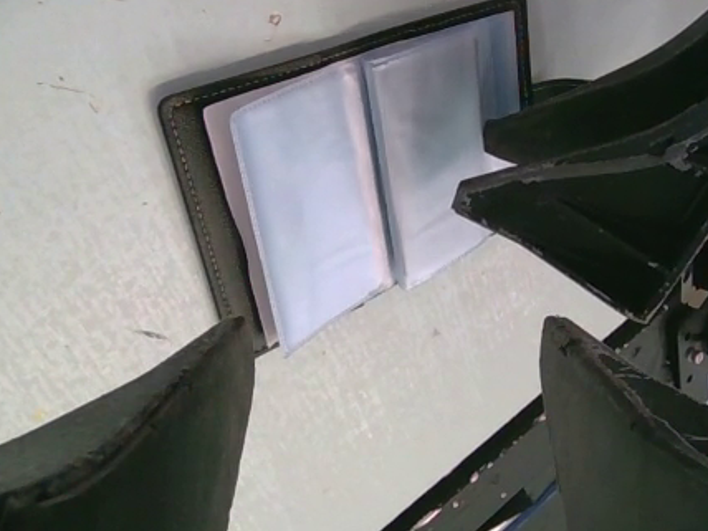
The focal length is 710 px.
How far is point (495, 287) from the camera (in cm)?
34.9
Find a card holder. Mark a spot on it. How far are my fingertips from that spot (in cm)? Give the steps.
Where the fingertips would meet: pixel (395, 331), depth ≈ 14.9 cm
Card holder: pixel (225, 156), depth ≈ 24.0 cm
Forward = object depth − fingertip depth = 24.0 − 14.9 = 9.1 cm
Right of the fingertips ≈ -5.8 cm
Down from the fingertips ≈ -4.8 cm
Total distance = √(forward² + right² + down²) = √(9.1² + (-5.8)² + (-4.8)²) = 11.8 cm
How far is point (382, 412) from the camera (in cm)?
33.1
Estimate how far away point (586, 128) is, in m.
0.282
